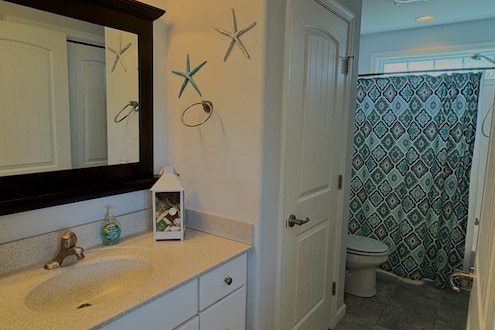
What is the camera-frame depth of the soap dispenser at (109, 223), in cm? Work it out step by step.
Edges: (108, 206), (108, 246)
True span across the view: about 17.4 cm
Apparent span = 246 - 206 = 40 px
Focal length: about 340 px
Depth = focal length * true span / apparent span = 340 * 17.4 / 40 = 147.9 cm
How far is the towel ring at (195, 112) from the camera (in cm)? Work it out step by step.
Edges: (180, 114), (213, 114)
True span across the view: about 15.3 cm
Apparent span = 213 - 180 = 33 px
Depth = focal length * true span / apparent span = 340 * 15.3 / 33 = 157.6 cm
